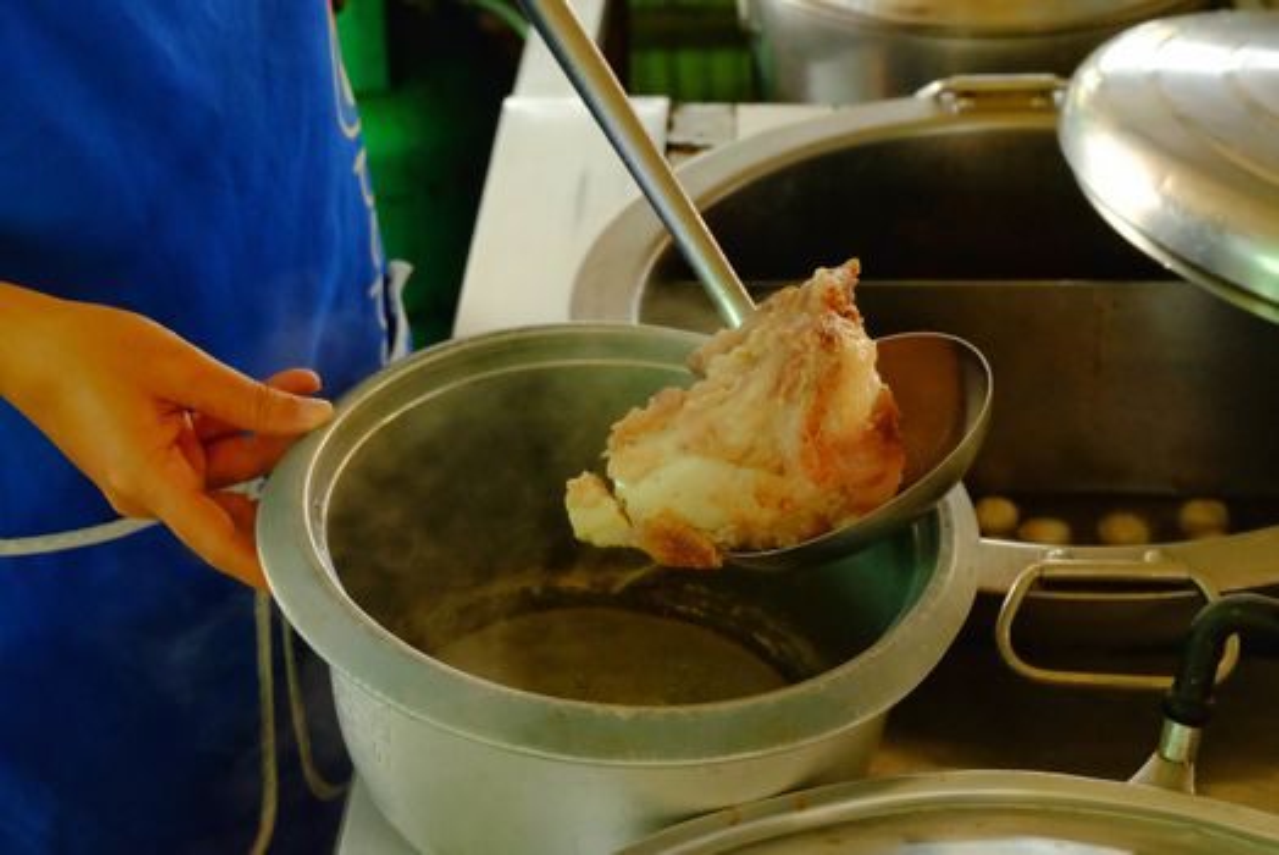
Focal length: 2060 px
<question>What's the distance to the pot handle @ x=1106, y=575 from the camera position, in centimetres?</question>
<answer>96 centimetres</answer>
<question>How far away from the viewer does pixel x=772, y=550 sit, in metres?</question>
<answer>0.90 metres</answer>
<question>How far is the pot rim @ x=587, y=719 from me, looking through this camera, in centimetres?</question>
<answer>77 centimetres</answer>
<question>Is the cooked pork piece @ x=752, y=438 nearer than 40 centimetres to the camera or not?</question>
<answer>nope</answer>
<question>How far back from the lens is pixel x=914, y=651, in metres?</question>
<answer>0.81 metres</answer>
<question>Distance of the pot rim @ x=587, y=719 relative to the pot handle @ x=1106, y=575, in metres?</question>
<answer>0.31 metres</answer>
